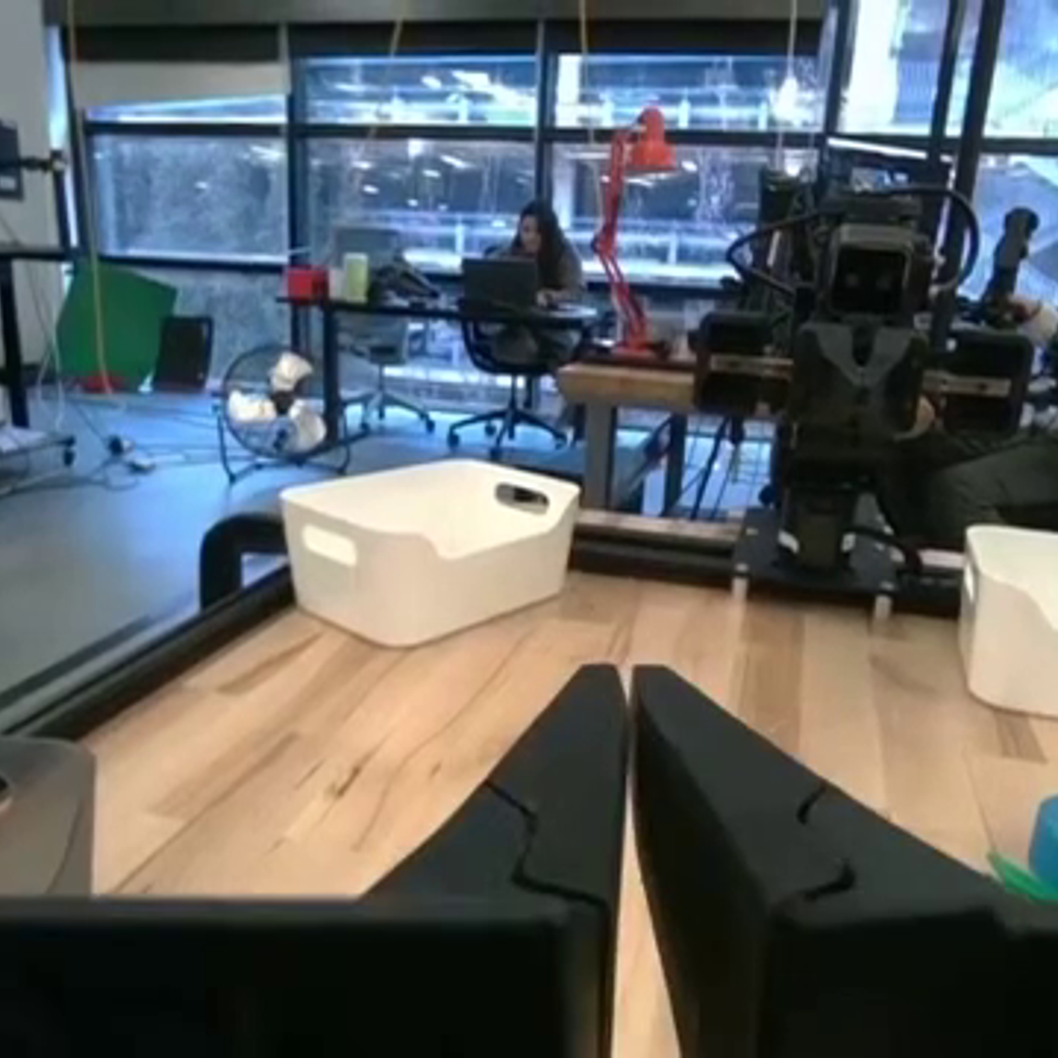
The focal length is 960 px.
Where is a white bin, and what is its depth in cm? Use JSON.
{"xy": [427, 545], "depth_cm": 60.4}
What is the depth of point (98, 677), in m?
0.520
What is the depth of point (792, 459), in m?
0.726
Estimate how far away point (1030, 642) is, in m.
0.558
